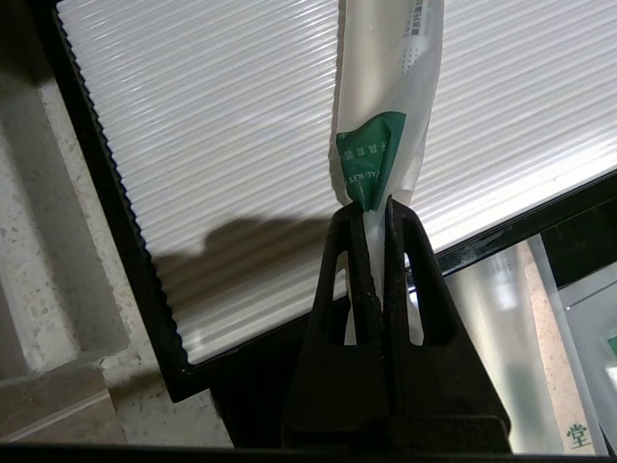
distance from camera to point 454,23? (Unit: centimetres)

Around 14.2 centimetres.

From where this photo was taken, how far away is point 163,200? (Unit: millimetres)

Around 144 millimetres.

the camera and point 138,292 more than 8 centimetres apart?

Yes.

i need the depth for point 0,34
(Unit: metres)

Around 0.211 metres.

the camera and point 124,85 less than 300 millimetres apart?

Yes.

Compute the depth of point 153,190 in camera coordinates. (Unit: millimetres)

Around 145 millimetres.

